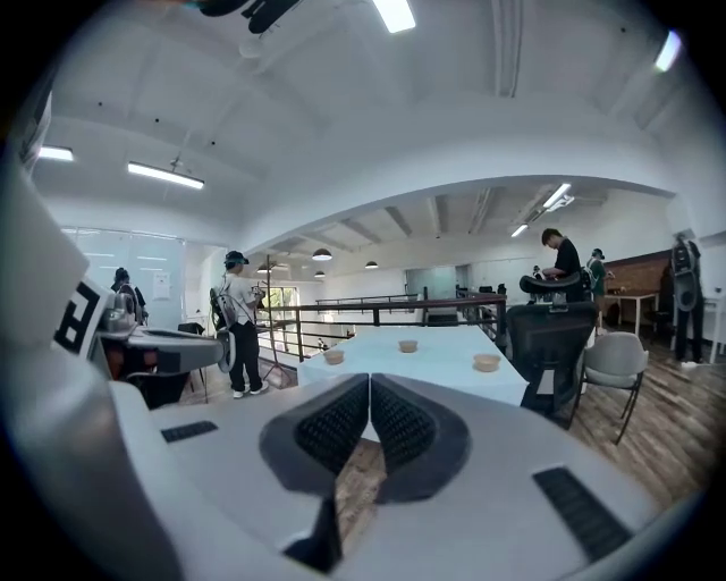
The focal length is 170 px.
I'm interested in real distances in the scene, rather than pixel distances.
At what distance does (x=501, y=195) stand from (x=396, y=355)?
5.218 meters

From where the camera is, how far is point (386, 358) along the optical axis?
0.870 metres

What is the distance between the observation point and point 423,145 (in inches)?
62.50

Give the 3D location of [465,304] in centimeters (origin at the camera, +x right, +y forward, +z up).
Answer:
(90.0, 148.4, -15.2)

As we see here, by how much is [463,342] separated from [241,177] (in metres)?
4.496

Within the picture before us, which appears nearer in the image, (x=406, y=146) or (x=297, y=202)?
(x=406, y=146)

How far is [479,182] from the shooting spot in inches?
54.28

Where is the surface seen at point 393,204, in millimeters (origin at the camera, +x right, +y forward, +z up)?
(275, 1891, 987)

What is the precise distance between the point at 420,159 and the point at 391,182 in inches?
16.48

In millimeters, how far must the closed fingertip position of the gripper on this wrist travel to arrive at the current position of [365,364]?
759

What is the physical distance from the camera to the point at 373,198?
1830 mm

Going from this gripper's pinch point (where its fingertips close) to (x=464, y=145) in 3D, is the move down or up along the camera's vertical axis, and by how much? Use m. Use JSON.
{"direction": "up", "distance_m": 1.601}

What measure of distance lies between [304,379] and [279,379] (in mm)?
1702

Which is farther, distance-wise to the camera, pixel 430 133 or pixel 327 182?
pixel 327 182

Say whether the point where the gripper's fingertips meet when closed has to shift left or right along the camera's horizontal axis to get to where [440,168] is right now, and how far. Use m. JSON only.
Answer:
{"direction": "right", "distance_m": 0.754}

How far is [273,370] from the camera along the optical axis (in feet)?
7.564

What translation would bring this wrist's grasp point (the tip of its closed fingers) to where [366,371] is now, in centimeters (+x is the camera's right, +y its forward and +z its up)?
(-0.5, 61.2, -31.7)

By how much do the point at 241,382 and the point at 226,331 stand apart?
64.2 cm

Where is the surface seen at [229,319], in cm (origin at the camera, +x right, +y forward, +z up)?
(-153.9, 156.2, -34.0)

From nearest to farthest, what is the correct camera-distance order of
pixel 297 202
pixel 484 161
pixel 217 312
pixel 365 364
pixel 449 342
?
pixel 365 364 < pixel 449 342 < pixel 484 161 < pixel 217 312 < pixel 297 202

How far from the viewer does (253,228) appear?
297.9 centimetres

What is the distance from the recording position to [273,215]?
2.671 m

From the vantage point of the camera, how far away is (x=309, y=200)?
228.5 centimetres

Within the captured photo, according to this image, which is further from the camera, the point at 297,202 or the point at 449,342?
the point at 297,202

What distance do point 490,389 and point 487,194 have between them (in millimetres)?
4794

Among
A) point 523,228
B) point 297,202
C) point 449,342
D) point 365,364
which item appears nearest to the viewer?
point 365,364

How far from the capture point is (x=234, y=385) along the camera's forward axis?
153.0cm
